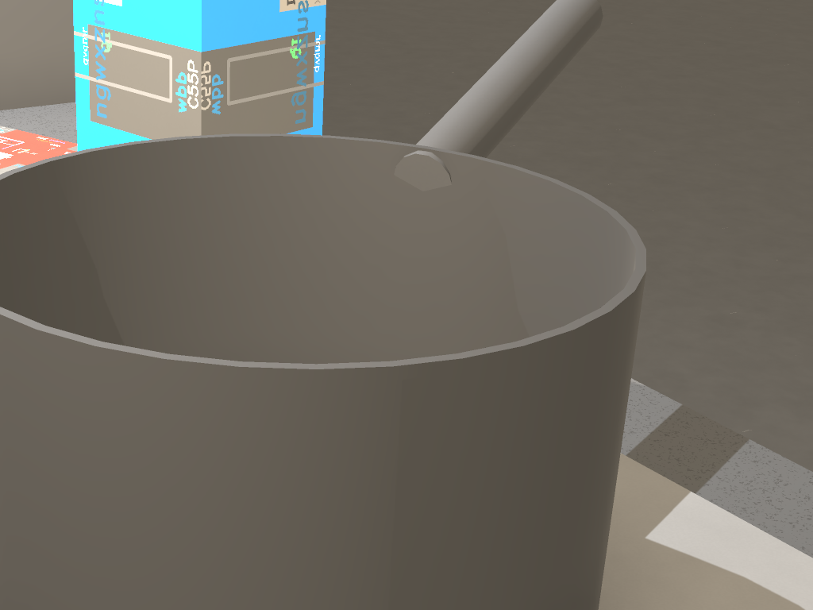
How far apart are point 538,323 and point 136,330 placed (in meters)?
0.139

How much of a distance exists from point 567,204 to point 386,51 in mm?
3993

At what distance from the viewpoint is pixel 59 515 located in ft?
1.232

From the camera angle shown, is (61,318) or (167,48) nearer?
(61,318)

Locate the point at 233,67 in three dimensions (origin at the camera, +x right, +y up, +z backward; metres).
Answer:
(-0.065, 0.089, -0.573)

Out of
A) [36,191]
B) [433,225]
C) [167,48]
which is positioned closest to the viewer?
[36,191]

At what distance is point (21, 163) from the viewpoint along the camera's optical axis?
0.761 meters

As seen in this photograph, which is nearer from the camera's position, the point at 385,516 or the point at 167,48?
the point at 385,516

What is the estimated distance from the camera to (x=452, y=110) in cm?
55.1

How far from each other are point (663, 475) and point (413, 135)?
3047mm

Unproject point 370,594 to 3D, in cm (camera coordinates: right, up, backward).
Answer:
(-0.9, -7.0, -37.1)

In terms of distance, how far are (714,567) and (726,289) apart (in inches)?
89.05

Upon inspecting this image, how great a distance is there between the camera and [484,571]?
384 mm

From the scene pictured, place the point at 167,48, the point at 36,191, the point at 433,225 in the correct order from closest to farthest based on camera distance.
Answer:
1. the point at 36,191
2. the point at 433,225
3. the point at 167,48

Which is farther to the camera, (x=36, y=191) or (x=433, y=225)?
(x=433, y=225)

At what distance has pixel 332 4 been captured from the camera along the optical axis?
5.053 m

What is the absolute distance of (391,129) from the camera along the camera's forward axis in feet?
11.850

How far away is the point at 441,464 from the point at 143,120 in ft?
0.894

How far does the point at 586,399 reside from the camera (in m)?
0.391

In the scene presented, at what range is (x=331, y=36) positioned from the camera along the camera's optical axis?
457.5 centimetres

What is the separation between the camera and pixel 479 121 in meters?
0.545

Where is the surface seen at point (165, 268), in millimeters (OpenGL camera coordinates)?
(-83, 12, -529)

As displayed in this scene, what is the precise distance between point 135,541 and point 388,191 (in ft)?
0.647
